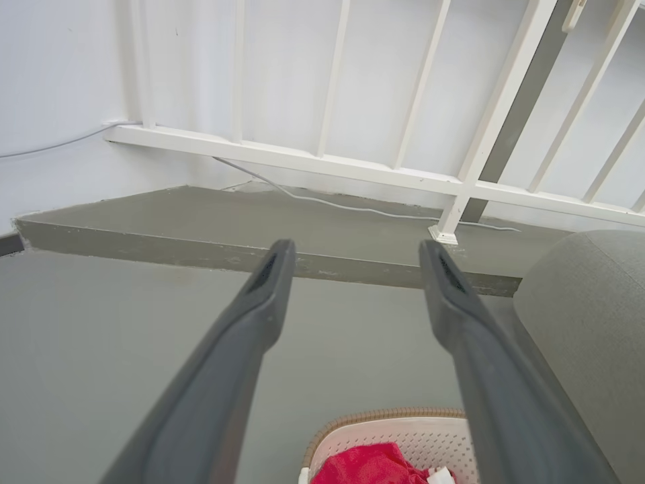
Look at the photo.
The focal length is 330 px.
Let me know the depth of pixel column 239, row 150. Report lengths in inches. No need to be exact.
Its depth is about 30in.
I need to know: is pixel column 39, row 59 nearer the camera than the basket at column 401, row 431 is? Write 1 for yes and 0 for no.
0
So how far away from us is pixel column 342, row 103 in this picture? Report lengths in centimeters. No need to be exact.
94cm or so.
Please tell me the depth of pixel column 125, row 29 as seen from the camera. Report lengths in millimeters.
Close to 628mm.
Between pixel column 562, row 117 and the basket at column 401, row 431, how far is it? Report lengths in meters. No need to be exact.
~0.99m
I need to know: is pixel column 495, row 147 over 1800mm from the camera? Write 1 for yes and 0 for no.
0
